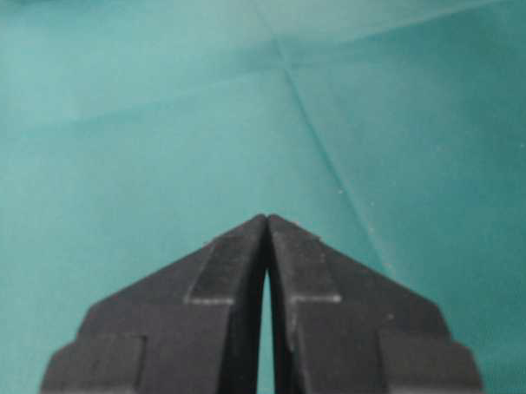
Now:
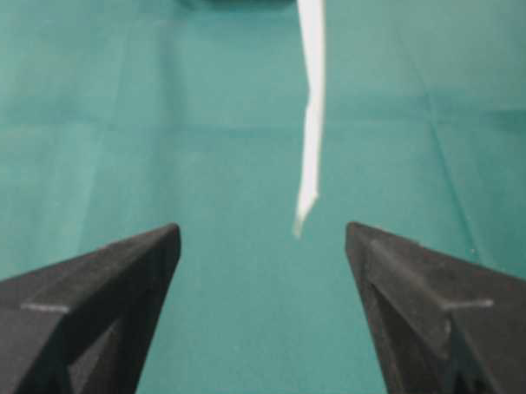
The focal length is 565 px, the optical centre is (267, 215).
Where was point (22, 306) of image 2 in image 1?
on the gripper
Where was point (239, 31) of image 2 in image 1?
[74, 15]
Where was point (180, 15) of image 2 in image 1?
[8, 11]
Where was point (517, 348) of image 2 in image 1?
on the gripper
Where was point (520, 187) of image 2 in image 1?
[381, 114]
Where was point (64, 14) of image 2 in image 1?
out of view
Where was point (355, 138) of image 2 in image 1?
[208, 102]
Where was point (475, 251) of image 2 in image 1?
[343, 191]
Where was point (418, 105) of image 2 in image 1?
[270, 53]
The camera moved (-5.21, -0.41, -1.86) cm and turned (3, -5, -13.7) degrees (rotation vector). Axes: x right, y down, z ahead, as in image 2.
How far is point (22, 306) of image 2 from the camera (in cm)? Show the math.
Match in image 1: it moves with the camera, so can't triangulate
Depth: about 8.5 cm
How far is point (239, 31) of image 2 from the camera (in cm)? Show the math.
Match in image 1: (74, 15)
Lens distortion: small
Without the rotation = (74, 15) rotated by (-3, 5, 13.7) degrees = (177, 19)
Parallax in x = 177 - 239 = -62 px
Pixels from centre = 177 - 267 = -90 px
Depth = (focal length * move right - pixels from centre * move ahead) / parallax = (565 * (-5.21) - (-90) * (-1.86)) / (-62) = (-2943.65 - 167.4) / (-62) = -3111.05 / (-62) = 50.2 cm
